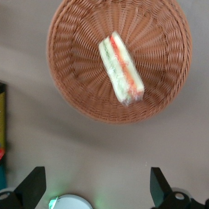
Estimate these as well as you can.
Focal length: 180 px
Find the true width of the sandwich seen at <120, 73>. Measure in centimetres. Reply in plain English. Measured across, the sandwich seen at <120, 73> comes to 5.2 centimeters.
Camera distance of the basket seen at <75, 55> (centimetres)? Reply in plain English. The z-distance from the camera to the basket seen at <75, 55> is 40.9 centimeters.
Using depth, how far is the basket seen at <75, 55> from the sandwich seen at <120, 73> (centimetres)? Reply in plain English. The segment joining the basket seen at <75, 55> and the sandwich seen at <120, 73> has a length of 14.5 centimeters.
